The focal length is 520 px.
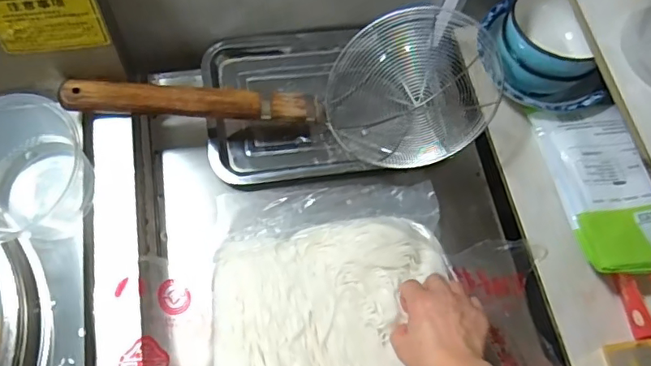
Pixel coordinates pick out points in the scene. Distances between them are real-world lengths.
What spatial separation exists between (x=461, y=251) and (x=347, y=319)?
162 millimetres

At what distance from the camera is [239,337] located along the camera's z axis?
0.534 m

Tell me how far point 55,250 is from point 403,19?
19.06 inches

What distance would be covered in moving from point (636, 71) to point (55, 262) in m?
0.561

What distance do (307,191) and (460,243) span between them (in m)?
0.190

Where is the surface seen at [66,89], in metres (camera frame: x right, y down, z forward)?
(-0.264, -0.095, 0.518)

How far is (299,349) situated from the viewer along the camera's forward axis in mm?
536

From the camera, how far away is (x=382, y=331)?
0.550m

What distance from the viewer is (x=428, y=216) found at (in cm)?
62.1

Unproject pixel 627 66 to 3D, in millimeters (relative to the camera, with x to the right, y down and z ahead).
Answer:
(244, -95, 432)

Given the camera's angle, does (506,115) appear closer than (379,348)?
No

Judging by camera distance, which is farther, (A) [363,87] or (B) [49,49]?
(A) [363,87]

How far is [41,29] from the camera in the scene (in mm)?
469

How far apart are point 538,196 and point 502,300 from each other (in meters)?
0.142

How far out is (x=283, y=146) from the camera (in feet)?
2.153

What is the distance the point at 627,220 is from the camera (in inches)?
22.52

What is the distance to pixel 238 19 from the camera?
0.656 metres

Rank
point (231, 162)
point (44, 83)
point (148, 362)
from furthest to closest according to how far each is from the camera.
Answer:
point (231, 162) > point (44, 83) > point (148, 362)

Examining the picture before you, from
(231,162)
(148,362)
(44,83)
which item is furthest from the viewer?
(231,162)

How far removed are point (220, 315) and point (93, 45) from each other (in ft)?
0.984

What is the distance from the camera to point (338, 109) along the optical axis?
68.0 cm

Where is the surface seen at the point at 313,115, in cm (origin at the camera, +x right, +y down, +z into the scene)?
(-1.4, -8.2, 63.0)

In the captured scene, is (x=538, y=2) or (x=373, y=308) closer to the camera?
(x=373, y=308)
